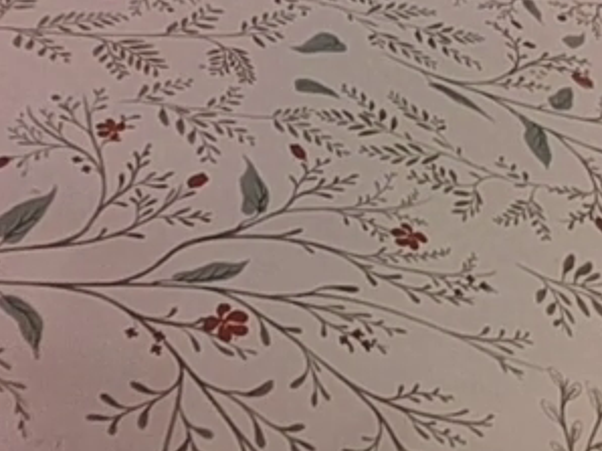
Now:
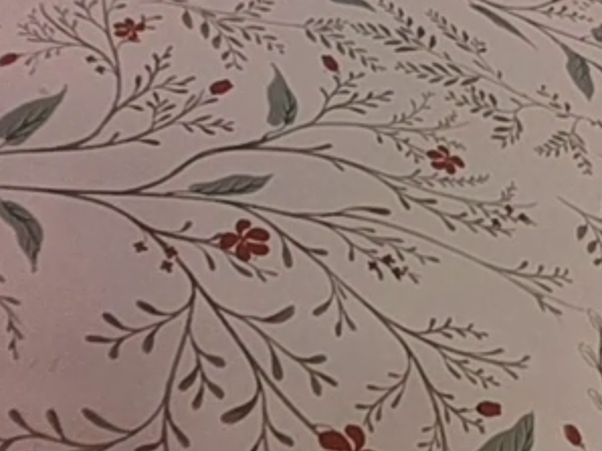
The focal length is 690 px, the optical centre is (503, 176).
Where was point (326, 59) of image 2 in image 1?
[294, 148]
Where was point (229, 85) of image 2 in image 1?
[205, 179]
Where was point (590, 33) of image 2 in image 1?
[547, 101]
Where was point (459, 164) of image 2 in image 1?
[422, 240]
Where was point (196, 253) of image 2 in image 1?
[183, 337]
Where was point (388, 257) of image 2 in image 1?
[358, 331]
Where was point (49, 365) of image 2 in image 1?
[55, 441]
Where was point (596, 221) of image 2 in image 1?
[555, 284]
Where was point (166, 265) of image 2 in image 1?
[156, 349]
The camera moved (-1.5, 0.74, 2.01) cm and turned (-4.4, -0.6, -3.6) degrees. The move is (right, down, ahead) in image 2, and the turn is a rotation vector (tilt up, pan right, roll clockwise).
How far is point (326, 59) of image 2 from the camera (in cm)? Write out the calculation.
In image 1: (294, 148)
Lens distortion: too large to triangulate
Depth ≈ 27.9 cm
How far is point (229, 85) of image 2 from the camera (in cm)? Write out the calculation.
In image 1: (205, 179)
Lens distortion: too large to triangulate
Depth ≈ 24.7 cm
